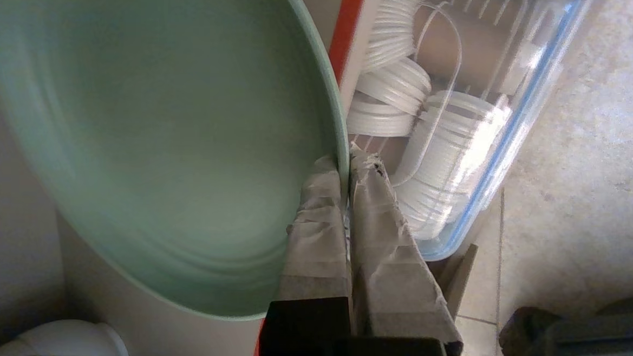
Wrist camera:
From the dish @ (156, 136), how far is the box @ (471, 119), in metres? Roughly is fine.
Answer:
roughly 0.26 m
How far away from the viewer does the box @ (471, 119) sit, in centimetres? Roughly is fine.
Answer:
roughly 32 cm
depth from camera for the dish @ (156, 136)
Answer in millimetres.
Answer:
roughly 192 mm
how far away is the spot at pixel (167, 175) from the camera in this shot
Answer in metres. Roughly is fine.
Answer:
roughly 0.20 m
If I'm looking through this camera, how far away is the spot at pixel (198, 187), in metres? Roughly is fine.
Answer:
roughly 0.19 m
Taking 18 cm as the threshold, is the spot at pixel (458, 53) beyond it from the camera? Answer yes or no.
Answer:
yes
